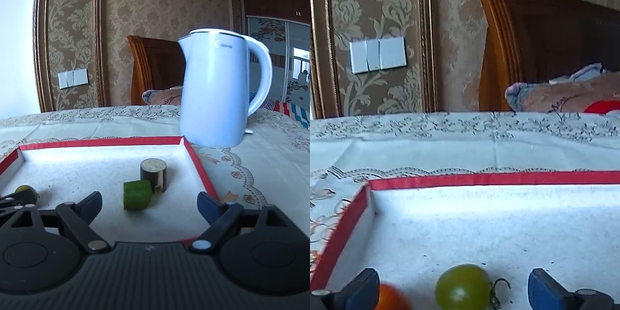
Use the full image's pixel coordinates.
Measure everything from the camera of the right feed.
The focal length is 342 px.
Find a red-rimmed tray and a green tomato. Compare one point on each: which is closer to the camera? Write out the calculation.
Red-rimmed tray: at (522, 178), depth ≈ 30.6 cm
Green tomato: at (463, 291), depth ≈ 19.0 cm
Depths: 19.0 < 30.6
Closer to the camera: green tomato
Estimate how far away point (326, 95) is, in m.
0.87
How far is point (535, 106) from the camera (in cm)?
108.1
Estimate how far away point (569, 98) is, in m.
1.06
